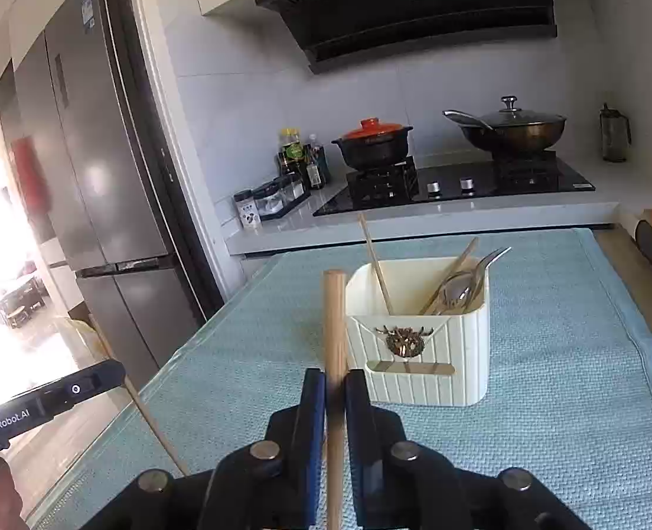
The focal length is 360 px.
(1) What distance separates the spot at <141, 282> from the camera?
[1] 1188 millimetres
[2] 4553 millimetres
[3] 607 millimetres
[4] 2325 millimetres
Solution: 1
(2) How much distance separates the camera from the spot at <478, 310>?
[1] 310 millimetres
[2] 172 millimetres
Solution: 1
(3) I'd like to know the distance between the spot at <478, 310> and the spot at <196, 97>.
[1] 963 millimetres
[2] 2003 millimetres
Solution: 1
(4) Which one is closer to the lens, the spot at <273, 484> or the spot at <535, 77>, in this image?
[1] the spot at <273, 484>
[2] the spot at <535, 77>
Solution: 1
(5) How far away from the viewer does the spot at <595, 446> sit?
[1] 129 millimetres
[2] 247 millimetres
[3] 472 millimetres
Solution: 2
